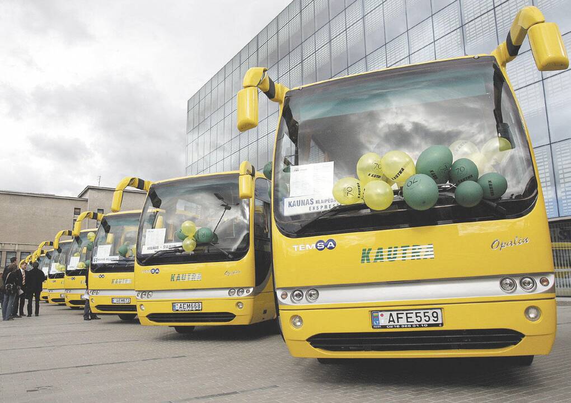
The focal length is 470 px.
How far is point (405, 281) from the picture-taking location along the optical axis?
12.7ft

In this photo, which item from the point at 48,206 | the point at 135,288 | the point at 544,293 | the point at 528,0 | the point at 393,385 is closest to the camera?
the point at 544,293

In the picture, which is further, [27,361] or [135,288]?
[135,288]

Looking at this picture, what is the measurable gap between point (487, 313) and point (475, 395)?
0.69 meters

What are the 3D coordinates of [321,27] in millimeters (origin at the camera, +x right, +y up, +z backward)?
(2028, 9916, -27078)

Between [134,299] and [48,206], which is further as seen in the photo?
[48,206]

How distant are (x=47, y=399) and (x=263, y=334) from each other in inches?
193

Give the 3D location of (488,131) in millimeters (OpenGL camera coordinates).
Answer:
(1743, 604, -4078)

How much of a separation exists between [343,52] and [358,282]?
22.9 meters

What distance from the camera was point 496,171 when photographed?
12.7 ft

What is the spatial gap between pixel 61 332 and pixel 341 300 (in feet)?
26.6

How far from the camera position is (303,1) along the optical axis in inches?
1137

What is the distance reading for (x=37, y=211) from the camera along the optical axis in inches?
2200

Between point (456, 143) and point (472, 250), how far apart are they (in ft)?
3.07

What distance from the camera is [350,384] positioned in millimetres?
4402

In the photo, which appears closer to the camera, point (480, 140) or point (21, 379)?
point (480, 140)

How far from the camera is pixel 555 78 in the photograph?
640 inches

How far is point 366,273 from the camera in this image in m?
3.97

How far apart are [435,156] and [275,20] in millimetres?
30320

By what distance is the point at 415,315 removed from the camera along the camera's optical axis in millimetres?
3836

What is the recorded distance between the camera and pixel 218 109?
125 ft

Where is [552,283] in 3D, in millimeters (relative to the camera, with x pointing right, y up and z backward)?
(2055, -630, -3648)

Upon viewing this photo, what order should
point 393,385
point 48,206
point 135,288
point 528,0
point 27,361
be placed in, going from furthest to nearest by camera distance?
point 48,206 > point 528,0 > point 135,288 > point 27,361 > point 393,385
